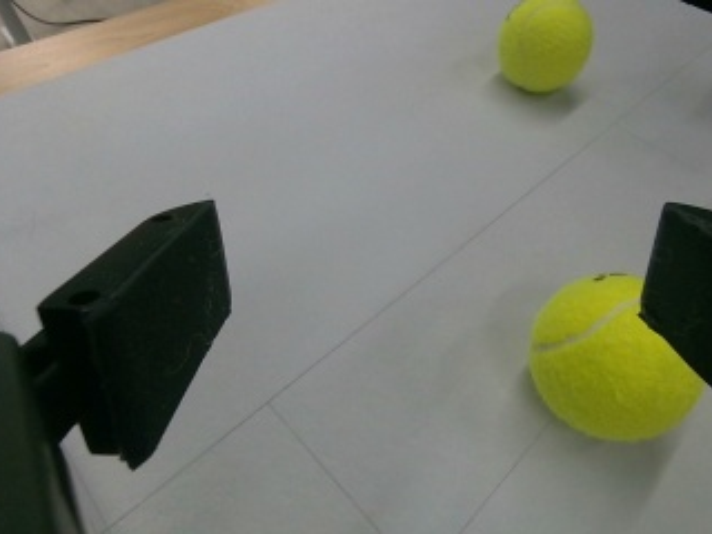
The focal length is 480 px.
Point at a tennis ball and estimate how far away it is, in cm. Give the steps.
Location: (619, 386)
Endpoints: (562, 290), (650, 437)
Size in pixels = √((650 − 562)² + (437 − 290)²) = 171 px
True size ≈ 6.2 cm
Distance from the camera = focal length × true size / size in pixels = 480 × 6.2 / 171 = 17.4 cm
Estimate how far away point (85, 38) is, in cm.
41.5
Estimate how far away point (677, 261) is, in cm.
8.8
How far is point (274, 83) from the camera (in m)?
0.35
